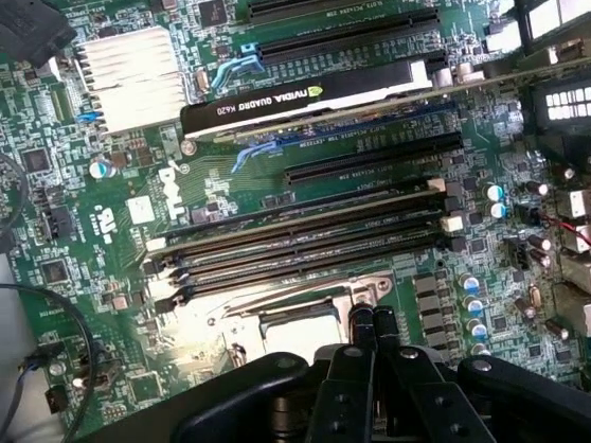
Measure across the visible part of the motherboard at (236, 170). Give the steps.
Real size ≈ 25.9 cm
Edge pixels: (29, 193), (528, 138)
Size in the image = √((528 − 29)² + (193 − 138)²) = 502 px
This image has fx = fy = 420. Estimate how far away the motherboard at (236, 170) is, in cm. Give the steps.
Depth = focal length × real size ÷ size in the image = 420 × 25.9 ÷ 502 = 21.7 cm
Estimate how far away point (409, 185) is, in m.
0.21
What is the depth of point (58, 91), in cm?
20.7
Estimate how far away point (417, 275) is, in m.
0.22
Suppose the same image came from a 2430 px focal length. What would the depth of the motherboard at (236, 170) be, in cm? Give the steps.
Depth = focal length × real size ÷ size in the image = 2430 × 25.9 ÷ 502 = 125.4 cm
